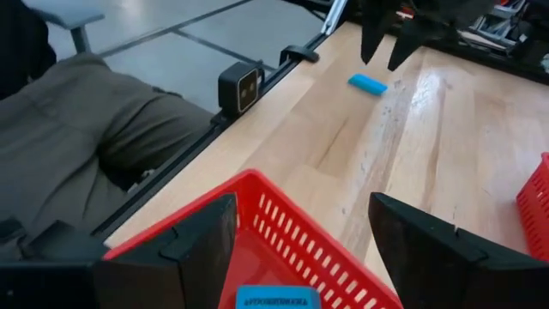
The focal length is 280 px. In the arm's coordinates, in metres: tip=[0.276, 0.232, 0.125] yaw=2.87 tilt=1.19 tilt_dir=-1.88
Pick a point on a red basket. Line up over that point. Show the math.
Red basket: at (286, 253)
Spot straight below the gripper: (278, 299)
Gap right in the image ≈ 0.008 m
Gap up in the image ≈ 0.035 m
Image right, in the arm's axes = (cos(yaw), sin(yaw)) = (cos(2.87), sin(2.87)) = (-0.963, 0.268)
Image up, in the arm's axes = (-sin(yaw), cos(yaw)) = (-0.268, -0.963)
Move = gap right × image right + gap up × image up = 0.008 × (-0.963, 0.268) + 0.035 × (-0.268, -0.963) = (-0.017, -0.032) m
Goal = tip + move = (0.276, 0.232) + (-0.017, -0.032) = (0.259, 0.200) m
Distance to move = √((-0.017)² + (-0.032)²) = 0.036 m
Lined up to begin with (within 0.02 m)? 0.036 ≥ 0.02, so no
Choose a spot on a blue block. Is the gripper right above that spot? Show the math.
Blue block: at (256, 296)
Spot straight below the gripper: (278, 299)
Gap right in the image ≈ -0.014 m
Gap up in the image ≈ 0.001 m
Image right, in the arm's axes = (cos(yaw), sin(yaw)) = (cos(2.87), sin(2.87)) = (-0.963, 0.268)
Image up, in the arm's axes = (-sin(yaw), cos(yaw)) = (-0.268, -0.963)
Move = gap right × image right + gap up × image up = -0.014 × (-0.963, 0.268) + 0.001 × (-0.268, -0.963) = (0.013, -0.005) m
Goal = tip + move = (0.276, 0.232) + (0.013, -0.005) = (0.289, 0.227) m
Distance to move = √(0.013² + (-0.005)²) = 0.014 m
Lined up (within 0.02 m)? 0.014 < 0.02, so yes
